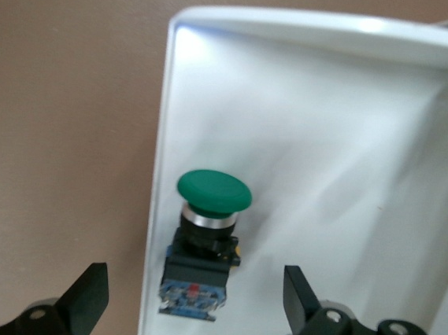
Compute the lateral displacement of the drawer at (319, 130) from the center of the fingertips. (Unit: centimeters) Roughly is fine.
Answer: 6 centimeters right
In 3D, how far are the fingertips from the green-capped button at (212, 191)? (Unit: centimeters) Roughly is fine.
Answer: roughly 5 centimeters
